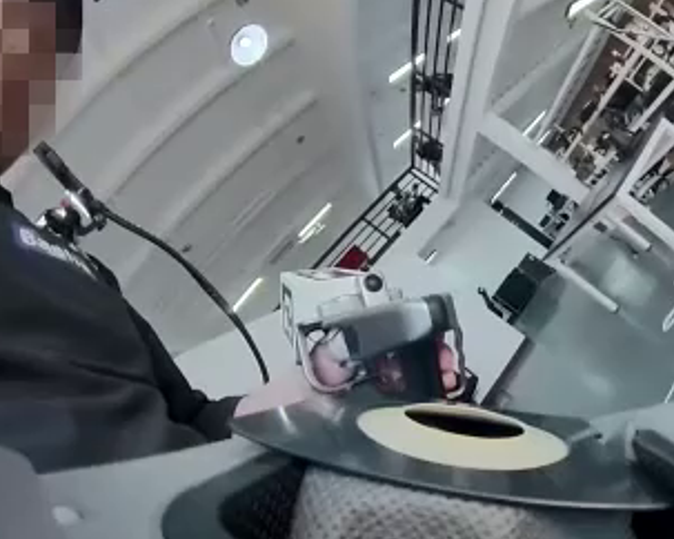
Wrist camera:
the spot at pixel (x=354, y=45) vs the spot at pixel (x=363, y=353), which is further away Answer: the spot at pixel (x=354, y=45)
What depth would a depth sensor at the camera report for the spot at pixel (x=628, y=279)? Answer: 2.13 metres
In this picture, how far from the camera is the spot at pixel (x=650, y=194)? Answer: 2.63 metres
camera to the spot at pixel (x=334, y=217) distance pls Answer: 9.54 metres
is the spot at pixel (x=361, y=337) behind the spot at pixel (x=508, y=379) depth-wise Answer: nope
Please compute the straight-line distance between the spot at pixel (x=361, y=337) and the spot at pixel (x=508, y=379). Answer: 4.21 metres
Determine the distance from the spot at pixel (x=363, y=353) to the spot at pixel (x=334, y=217). Answer: 9.41 metres
